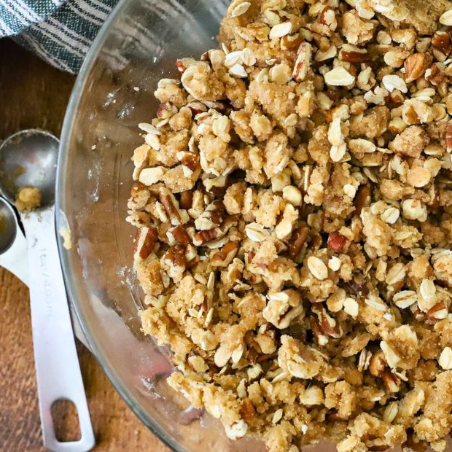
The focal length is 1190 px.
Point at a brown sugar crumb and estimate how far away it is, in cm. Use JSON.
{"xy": [370, 215], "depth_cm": 41.8}
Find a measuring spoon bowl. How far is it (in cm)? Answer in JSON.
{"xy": [28, 165], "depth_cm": 48.5}
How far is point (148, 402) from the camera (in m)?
0.436
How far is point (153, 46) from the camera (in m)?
0.448
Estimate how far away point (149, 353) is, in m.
0.443
